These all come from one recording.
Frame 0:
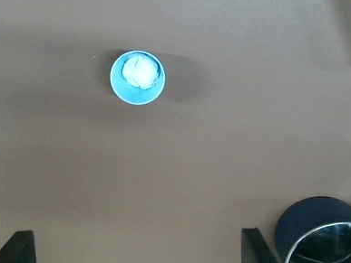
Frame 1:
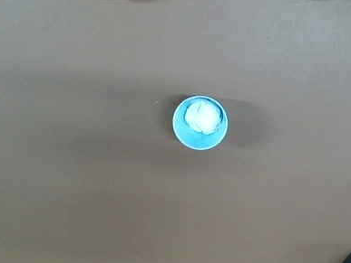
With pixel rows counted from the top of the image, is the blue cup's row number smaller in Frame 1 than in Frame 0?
no
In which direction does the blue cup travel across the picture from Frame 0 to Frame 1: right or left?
right
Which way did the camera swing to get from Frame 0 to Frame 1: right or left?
left
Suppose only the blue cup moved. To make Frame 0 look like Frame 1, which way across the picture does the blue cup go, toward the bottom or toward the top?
toward the bottom
